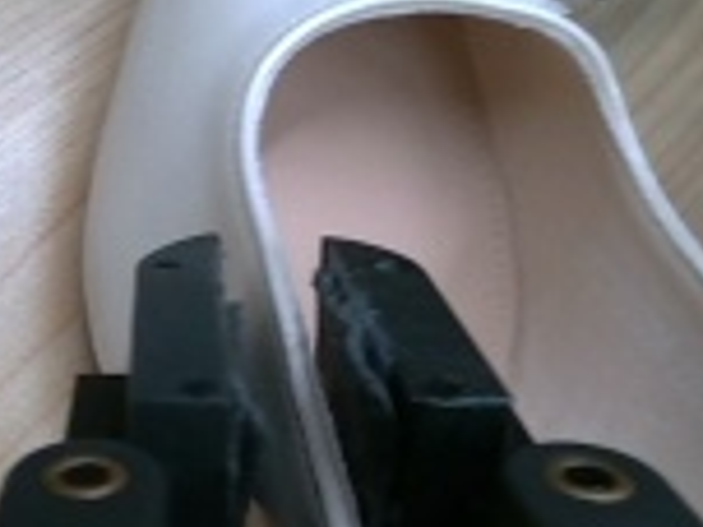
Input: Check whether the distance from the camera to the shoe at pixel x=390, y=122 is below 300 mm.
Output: Yes
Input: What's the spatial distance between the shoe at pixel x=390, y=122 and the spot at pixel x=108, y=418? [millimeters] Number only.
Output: 80
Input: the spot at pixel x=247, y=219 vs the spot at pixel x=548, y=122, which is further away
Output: spot at pixel x=548, y=122
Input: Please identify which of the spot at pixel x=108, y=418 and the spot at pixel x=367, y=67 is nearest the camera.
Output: spot at pixel x=108, y=418
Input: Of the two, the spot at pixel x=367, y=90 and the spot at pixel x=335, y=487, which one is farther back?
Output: spot at pixel x=367, y=90
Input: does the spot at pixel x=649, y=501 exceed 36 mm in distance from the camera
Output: Yes
